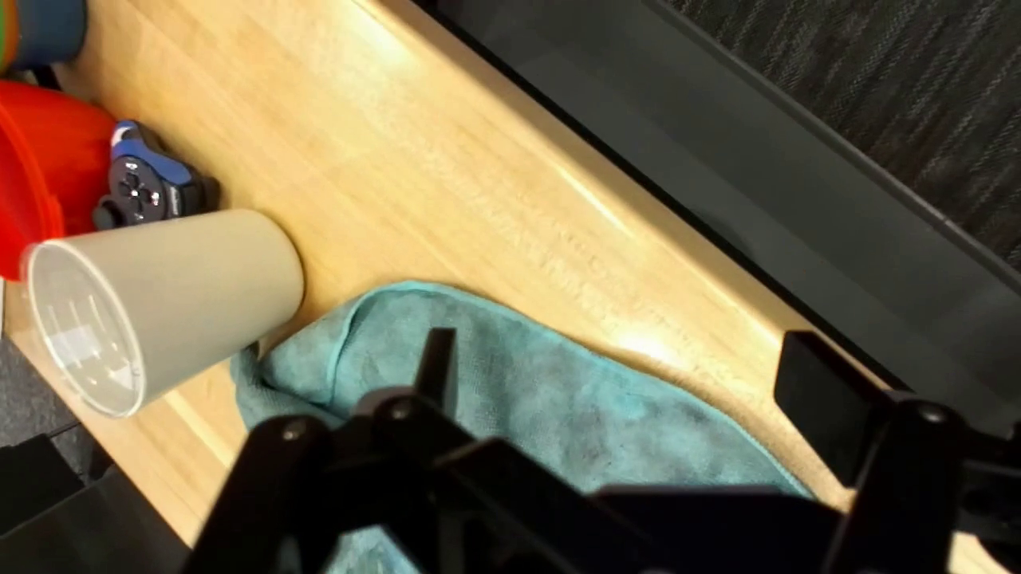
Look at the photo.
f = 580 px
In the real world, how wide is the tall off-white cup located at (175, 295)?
Close to 8.9 centimeters.
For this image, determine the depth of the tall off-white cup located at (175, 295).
Roughly 30.1 centimeters.
